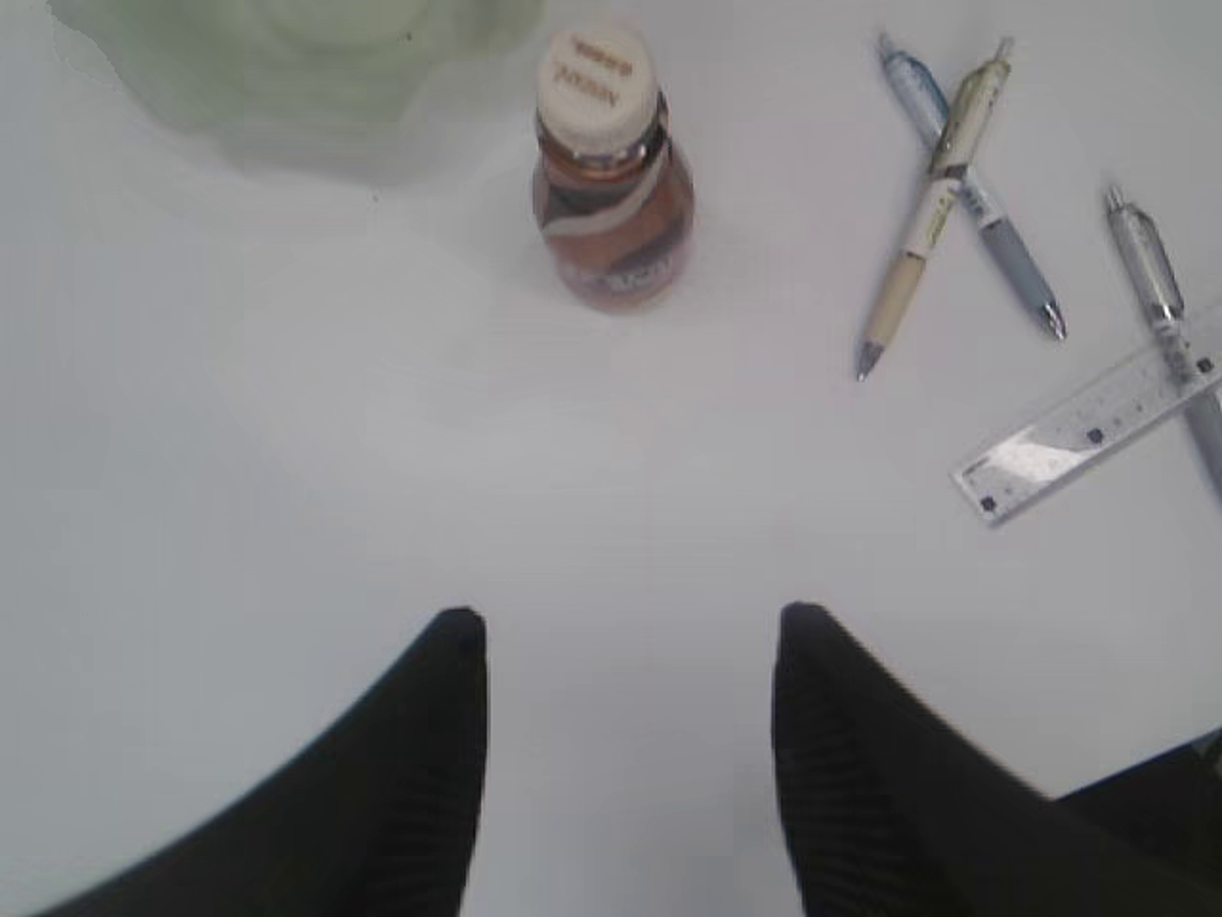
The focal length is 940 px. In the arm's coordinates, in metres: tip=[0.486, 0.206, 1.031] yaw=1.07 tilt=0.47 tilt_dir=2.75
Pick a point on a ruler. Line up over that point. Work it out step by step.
Ruler: pixel (1135, 396)
Going straight down, the gripper lands at: (656, 565)
Offset right in the picture ≈ 0.194 m
Offset up in the picture ≈ 0.071 m
Picture right, in the arm's axes = (cos(yaw), sin(yaw)) = (cos(1.07), sin(1.07)) = (0.480, 0.877)
Picture up, in the arm's axes = (-sin(yaw), cos(yaw)) = (-0.877, 0.480)
Move = offset right × picture right + offset up × picture up = 0.194 × (0.480, 0.877) + 0.071 × (-0.877, 0.480) = (0.031, 0.204) m
New position = tip + move = (0.486, 0.206) + (0.031, 0.204) = (0.517, 0.410) m
Length of the move = √(0.031² + 0.204²) = 0.206 m
Lined up to begin with (within 0.02 m)? 0.206 ≥ 0.02, so no
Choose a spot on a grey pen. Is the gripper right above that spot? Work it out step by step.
Grey pen: pixel (909, 77)
Going straight down, the gripper lands at: (656, 565)
Offset right in the picture ≈ 0.105 m
Offset up in the picture ≈ 0.204 m
Picture right, in the arm's axes = (cos(yaw), sin(yaw)) = (cos(1.07), sin(1.07)) = (0.480, 0.877)
Picture up, in the arm's axes = (-sin(yaw), cos(yaw)) = (-0.877, 0.480)
Move = offset right × picture right + offset up × picture up = 0.105 × (0.480, 0.877) + 0.204 × (-0.877, 0.480) = (-0.129, 0.190) m
New position = tip + move = (0.486, 0.206) + (-0.129, 0.190) = (0.357, 0.396) m
Length of the move = √((-0.129)² + 0.190²) = 0.230 m
Lined up (within 0.02 m)? 0.230 ≥ 0.02, so no
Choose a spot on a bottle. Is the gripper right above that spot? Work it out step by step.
Bottle: pixel (613, 180)
Going straight down, the gripper lands at: (656, 565)
Offset right in the picture ≈ -0.011 m
Offset up in the picture ≈ 0.117 m
Picture right, in the arm's axes = (cos(yaw), sin(yaw)) = (cos(1.07), sin(1.07)) = (0.480, 0.877)
Picture up, in the arm's axes = (-sin(yaw), cos(yaw)) = (-0.877, 0.480)
Move = offset right × picture right + offset up × picture up = -0.011 × (0.480, 0.877) + 0.117 × (-0.877, 0.480) = (-0.108, 0.047) m
New position = tip + move = (0.486, 0.206) + (-0.108, 0.047) = (0.378, 0.253) m
Length of the move = √((-0.108)² + 0.047²) = 0.118 m
Lined up (within 0.02 m)? 0.118 ≥ 0.02, so no
